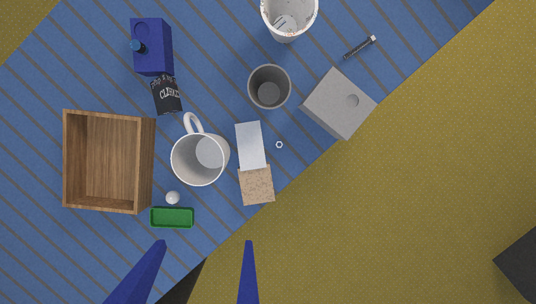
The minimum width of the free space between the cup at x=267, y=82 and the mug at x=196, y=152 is 8 centimeters.
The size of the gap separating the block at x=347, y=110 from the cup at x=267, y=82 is 3 centimeters.
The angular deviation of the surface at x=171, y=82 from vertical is 0°.
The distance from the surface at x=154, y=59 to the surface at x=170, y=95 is 7 centimeters.
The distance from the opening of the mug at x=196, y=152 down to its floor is 10 centimeters.
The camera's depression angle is 83°.
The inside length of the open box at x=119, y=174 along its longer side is 16 centimeters.
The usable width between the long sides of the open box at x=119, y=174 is 12 centimeters.
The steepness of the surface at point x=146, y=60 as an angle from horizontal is 0°.
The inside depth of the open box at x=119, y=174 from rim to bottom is 5 centimeters.
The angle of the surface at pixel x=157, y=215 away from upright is 90°.
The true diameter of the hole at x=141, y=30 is 3 centimeters.
